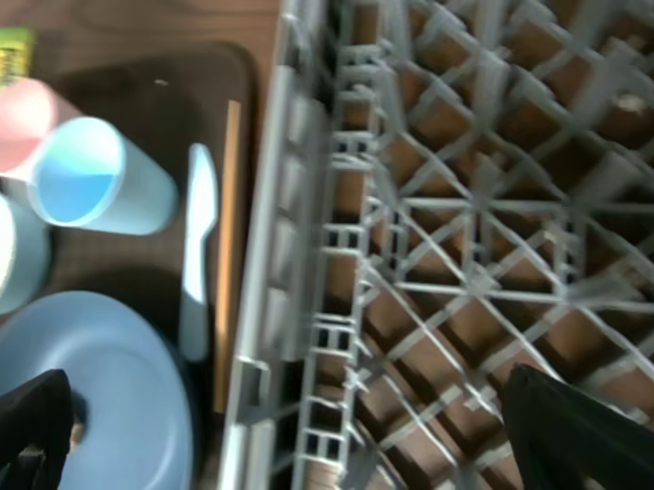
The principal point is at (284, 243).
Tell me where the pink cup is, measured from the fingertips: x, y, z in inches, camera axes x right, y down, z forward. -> (-7.6, -5.4, 9.5)
